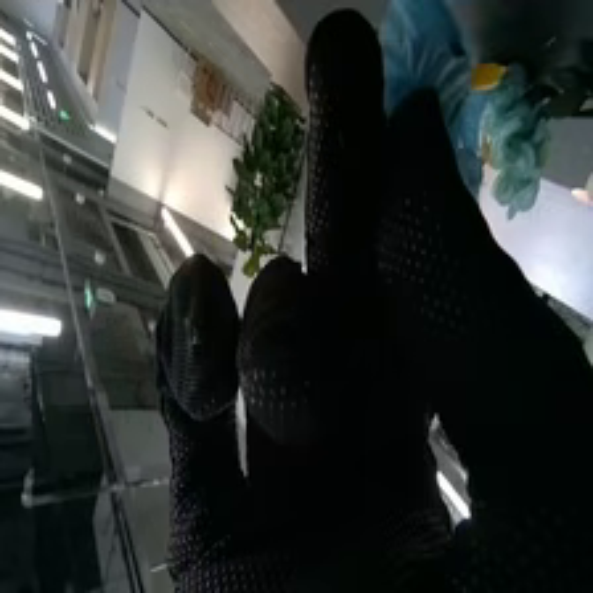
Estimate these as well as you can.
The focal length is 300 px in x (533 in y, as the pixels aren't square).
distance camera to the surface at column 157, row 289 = 12.1 ft.
